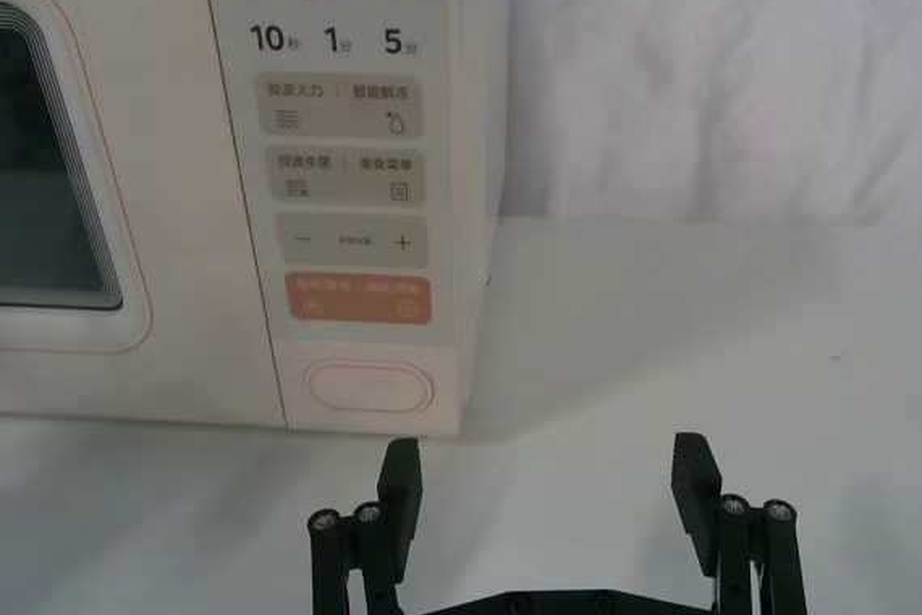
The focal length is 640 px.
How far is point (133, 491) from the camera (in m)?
0.276
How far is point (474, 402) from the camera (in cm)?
33.9
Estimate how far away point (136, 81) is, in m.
0.223
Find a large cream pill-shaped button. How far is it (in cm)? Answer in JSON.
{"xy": [350, 385], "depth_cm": 28.2}
